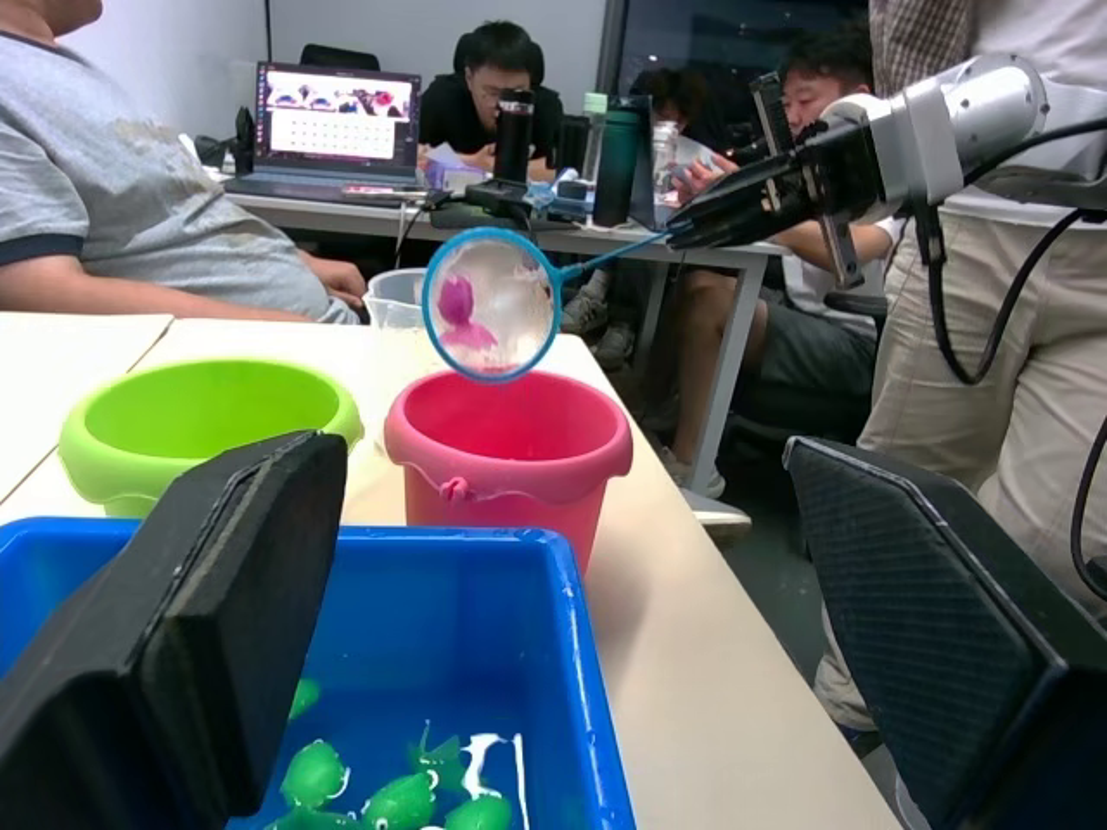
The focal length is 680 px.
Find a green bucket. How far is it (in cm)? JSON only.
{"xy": [163, 419], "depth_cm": 33.0}
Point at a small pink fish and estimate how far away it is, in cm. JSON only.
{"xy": [455, 301], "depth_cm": 34.0}
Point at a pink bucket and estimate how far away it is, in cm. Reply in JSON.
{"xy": [556, 467], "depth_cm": 28.9}
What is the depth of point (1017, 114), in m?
0.318
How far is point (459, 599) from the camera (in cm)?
26.3
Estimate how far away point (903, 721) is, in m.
0.072
